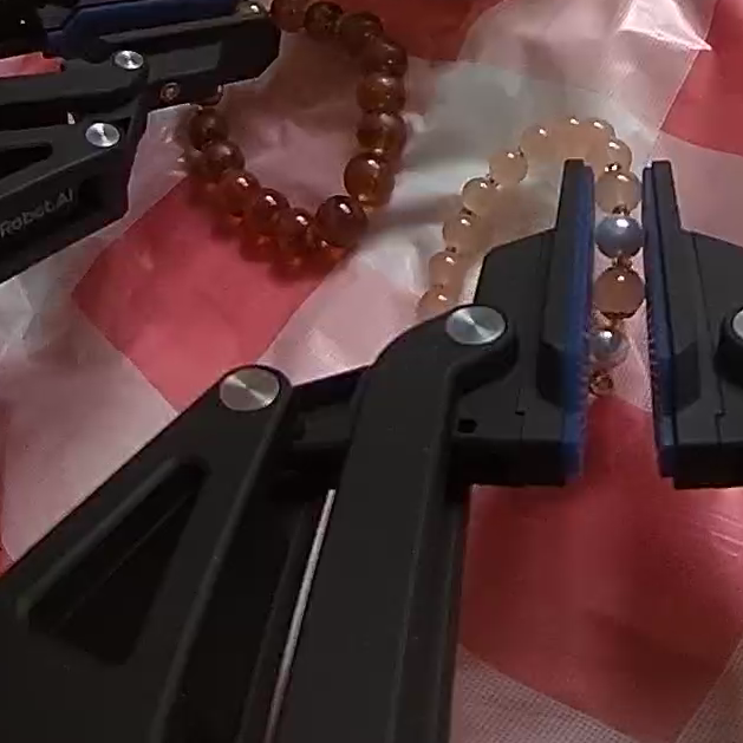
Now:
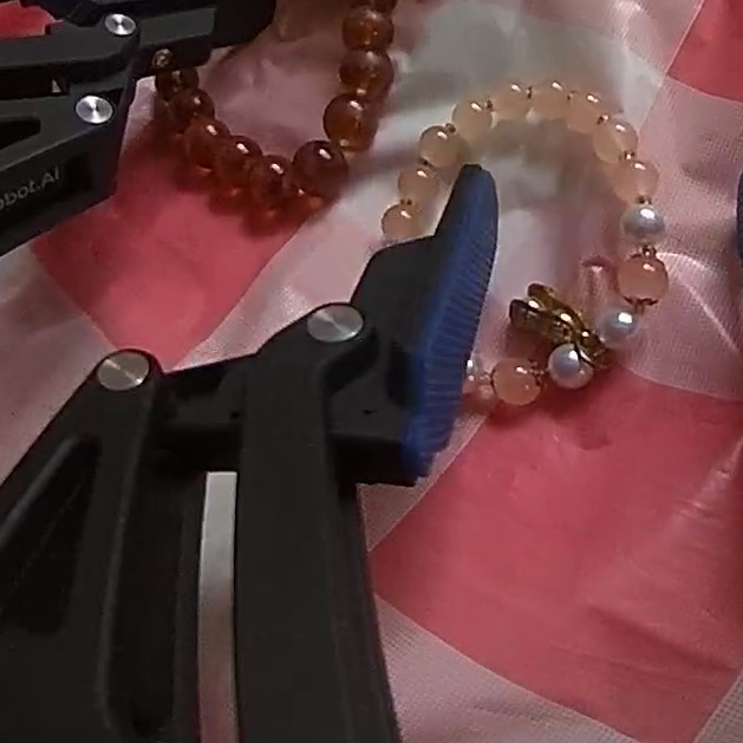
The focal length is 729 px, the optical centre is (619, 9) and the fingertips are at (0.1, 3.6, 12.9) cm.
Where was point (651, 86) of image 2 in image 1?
[644, 141]
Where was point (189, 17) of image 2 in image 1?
[196, 53]
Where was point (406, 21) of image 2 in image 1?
[419, 86]
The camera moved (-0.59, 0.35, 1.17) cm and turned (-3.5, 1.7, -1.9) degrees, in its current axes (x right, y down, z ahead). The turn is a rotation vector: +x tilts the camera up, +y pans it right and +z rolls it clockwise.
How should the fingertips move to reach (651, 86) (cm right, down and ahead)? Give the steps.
Same point in image 1: (644, 141)
Lens distortion: small
Corrected for the turn = (644, 141) rotated by (3.5, -1.7, 1.9) degrees = (619, 96)
Disparity in x = 619 − 651 = -32 px
Pixels from centre = 619 − 619 = 0 px
Depth = (focal length × move right − pixels from centre × move ahead) / disparity = (729 × (-0.59) − 0 × 1.17) / (-32) = (-430.11 − 0) / (-32) = -430.11 / (-32) = 13.4 cm
Right of the camera = (x − centre x) × depth / focal length = (651 − 619) × 13.4 / 729 = 0.6 cm
Down from the camera = (y − centre y) × depth / focal length = (86 − 9) × 13.4 / 729 = 1.4 cm
Offset = (right, down, depth) − fingertips = (0.6, 1.4, 13.4) − (0.1, 3.6, 12.9) = (0.5, -2.2, 0.5) cm
Is that point where the fingertips would close? no
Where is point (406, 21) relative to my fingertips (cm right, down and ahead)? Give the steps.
Same point in image 1: (419, 86)
Lens distortion: too large to triangulate
Estimated depth ≈ 15.9 cm
Right of the camera ≈ -4.8 cm
Down from the camera ≈ 0.3 cm
Offset = (right, down, depth) − fingertips = (-4.8, 0.3, 15.9) − (0.1, 3.6, 12.9) = (-4.9, -3.3, 3.0) cm
Is that point where the fingertips would close? no
